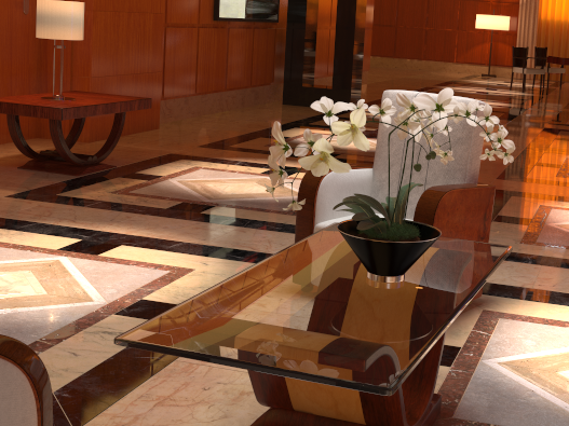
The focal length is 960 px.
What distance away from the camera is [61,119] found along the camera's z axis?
268 inches

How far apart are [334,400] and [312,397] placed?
69 mm

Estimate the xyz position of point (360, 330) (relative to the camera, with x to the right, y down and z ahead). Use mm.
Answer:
(202, 311, 2565)

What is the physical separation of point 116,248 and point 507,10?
64.6 ft

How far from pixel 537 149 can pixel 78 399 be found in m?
7.69

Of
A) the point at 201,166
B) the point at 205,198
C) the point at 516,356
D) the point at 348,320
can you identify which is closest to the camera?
the point at 348,320

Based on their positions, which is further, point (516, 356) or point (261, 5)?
point (261, 5)

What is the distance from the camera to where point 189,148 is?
8.88 m

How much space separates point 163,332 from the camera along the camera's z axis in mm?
2499

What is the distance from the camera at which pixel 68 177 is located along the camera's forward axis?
718 centimetres

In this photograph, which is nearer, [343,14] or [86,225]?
[86,225]

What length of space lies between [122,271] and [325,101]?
2.05m

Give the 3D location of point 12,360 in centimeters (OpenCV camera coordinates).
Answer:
(-55, 30, 206)

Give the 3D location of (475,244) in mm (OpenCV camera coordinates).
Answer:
(719, 120, 3576)

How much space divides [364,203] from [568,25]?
21093 millimetres

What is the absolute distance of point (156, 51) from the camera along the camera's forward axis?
9.79 metres

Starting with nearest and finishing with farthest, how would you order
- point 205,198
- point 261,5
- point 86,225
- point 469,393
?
1. point 469,393
2. point 86,225
3. point 205,198
4. point 261,5

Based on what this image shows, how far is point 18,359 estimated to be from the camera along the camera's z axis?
2.08 metres

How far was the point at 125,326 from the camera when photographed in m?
4.04

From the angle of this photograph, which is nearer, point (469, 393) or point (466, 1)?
point (469, 393)

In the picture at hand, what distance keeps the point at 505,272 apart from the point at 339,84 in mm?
8170

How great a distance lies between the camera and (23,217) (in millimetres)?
5866

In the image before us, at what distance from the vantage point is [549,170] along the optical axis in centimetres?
865
